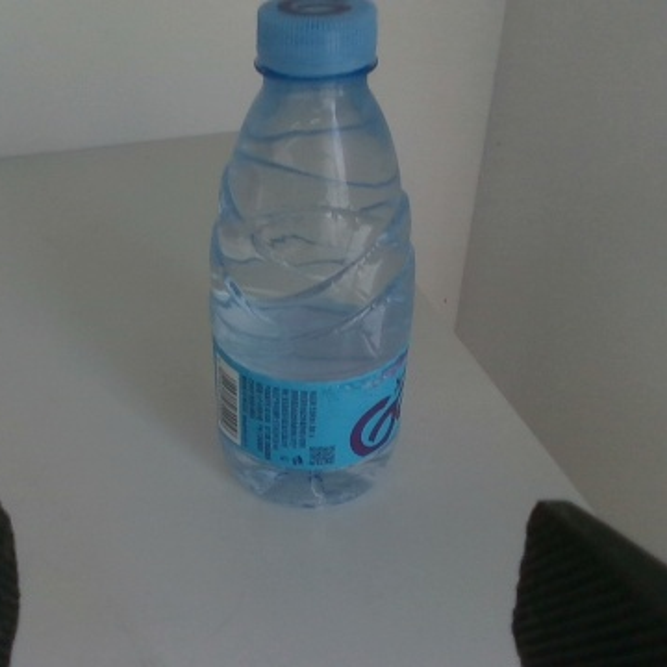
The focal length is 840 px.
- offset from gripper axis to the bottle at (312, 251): 1.8 cm to the right and 1.1 cm up.
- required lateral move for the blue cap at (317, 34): Right.
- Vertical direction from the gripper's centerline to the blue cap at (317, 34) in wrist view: Up.
